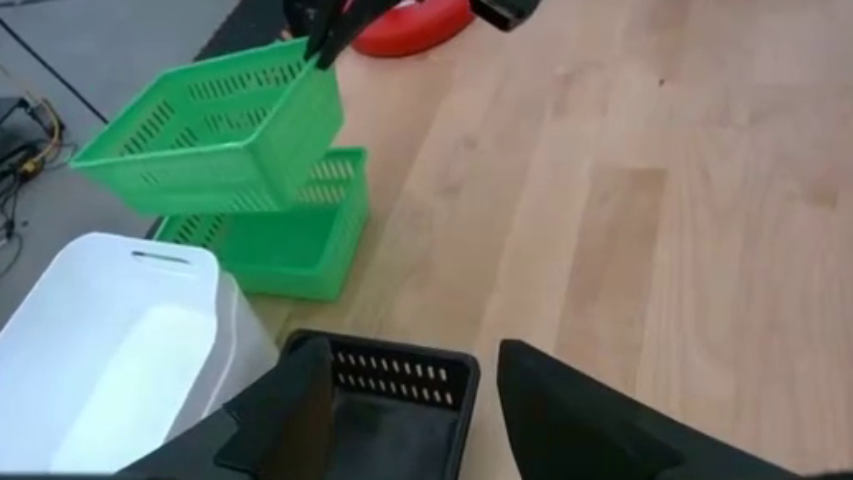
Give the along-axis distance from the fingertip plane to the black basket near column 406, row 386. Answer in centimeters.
Estimated 18.7 centimeters.

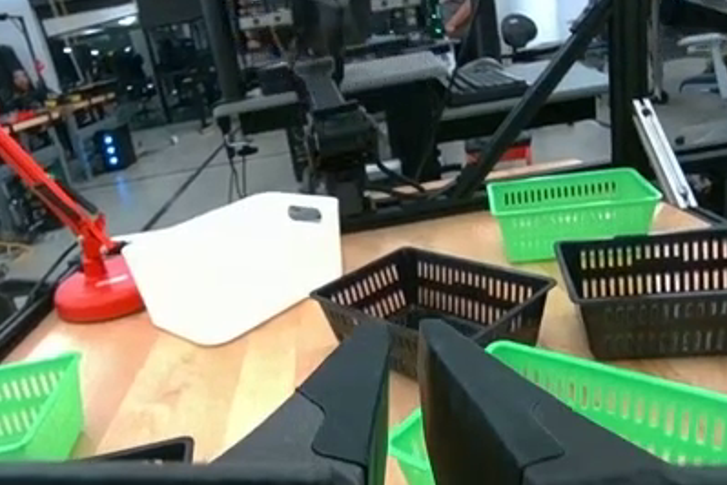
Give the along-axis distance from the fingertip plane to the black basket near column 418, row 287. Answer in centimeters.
Estimated 38.8 centimeters.

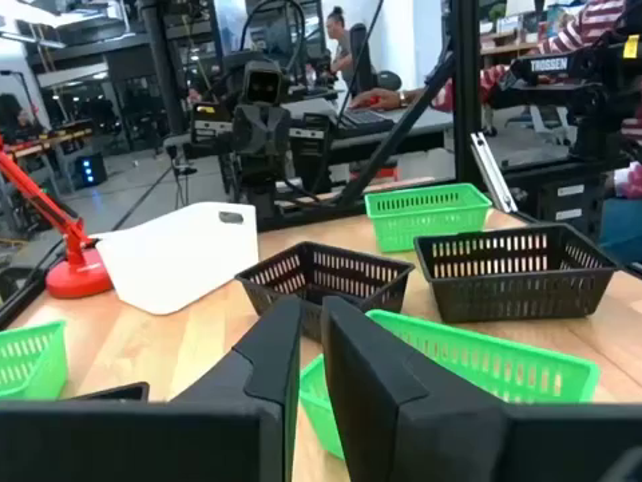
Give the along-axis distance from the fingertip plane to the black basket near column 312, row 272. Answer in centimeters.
Estimated 39.0 centimeters.

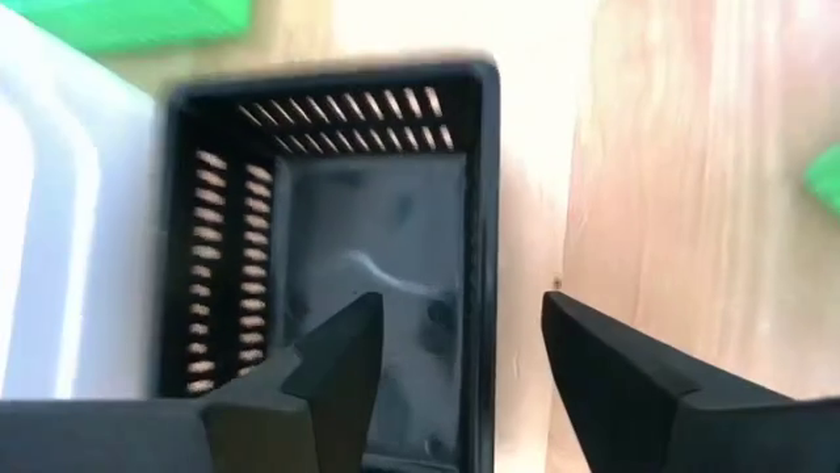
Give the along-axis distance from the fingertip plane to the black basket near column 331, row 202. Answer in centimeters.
Estimated 9.1 centimeters.

